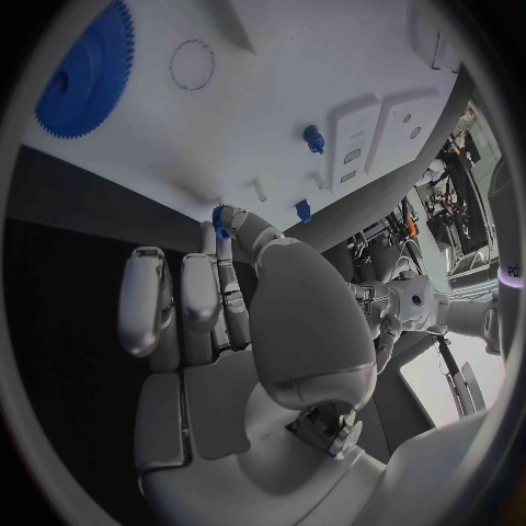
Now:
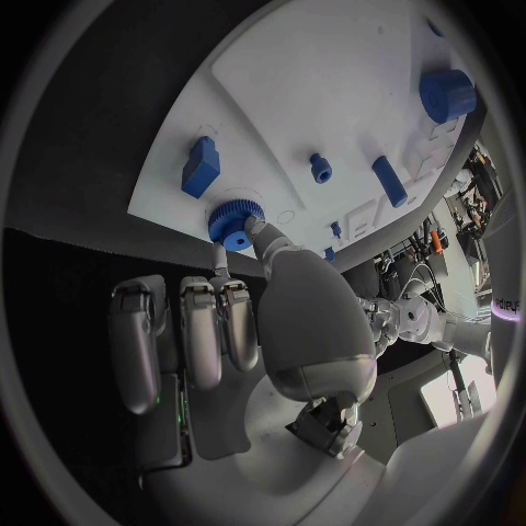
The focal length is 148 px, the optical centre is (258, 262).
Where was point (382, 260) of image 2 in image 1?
[355, 245]
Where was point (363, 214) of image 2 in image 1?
[359, 117]
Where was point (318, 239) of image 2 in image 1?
[282, 168]
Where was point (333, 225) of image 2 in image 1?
[308, 129]
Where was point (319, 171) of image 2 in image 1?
moved
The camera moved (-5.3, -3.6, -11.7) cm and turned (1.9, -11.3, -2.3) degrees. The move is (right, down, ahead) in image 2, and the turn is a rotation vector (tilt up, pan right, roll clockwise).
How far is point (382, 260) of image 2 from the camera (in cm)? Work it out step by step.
Same point in image 1: (355, 245)
Lens distortion: too large to triangulate
Estimated depth ≈ 127.0 cm
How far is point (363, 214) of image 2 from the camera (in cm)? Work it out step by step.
Same point in image 1: (359, 117)
Lens distortion: too large to triangulate
Estimated depth ≈ 18.9 cm
